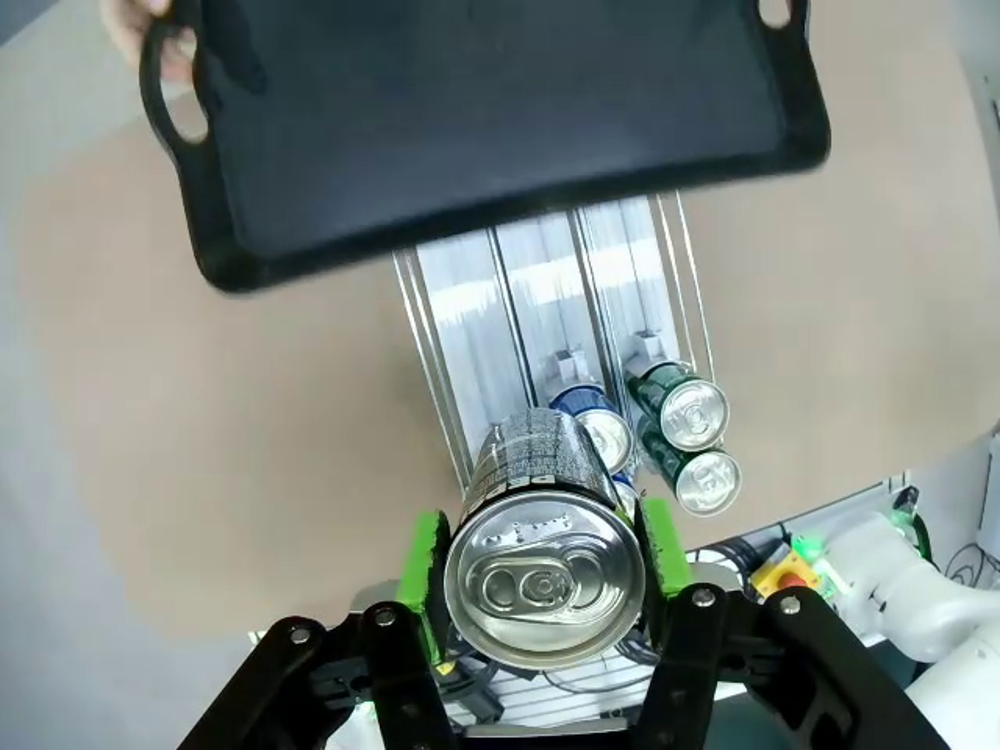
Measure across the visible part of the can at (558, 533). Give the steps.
True span ≈ 4.4 cm
Edges: (446, 582), (620, 507)
Span in pixels = √((620 - 446)² + (582 - 507)²) = 189 px
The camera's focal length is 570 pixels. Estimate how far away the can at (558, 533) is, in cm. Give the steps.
Distance = focal length × true span / span in pixels = 570 × 4.4 / 189 = 13.3 cm
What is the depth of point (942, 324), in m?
0.51
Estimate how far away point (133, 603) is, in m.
0.59
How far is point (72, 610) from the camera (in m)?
1.15
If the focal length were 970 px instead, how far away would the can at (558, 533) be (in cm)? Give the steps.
Distance = focal length × true span / span in pixels = 970 × 4.4 / 189 = 22.6 cm
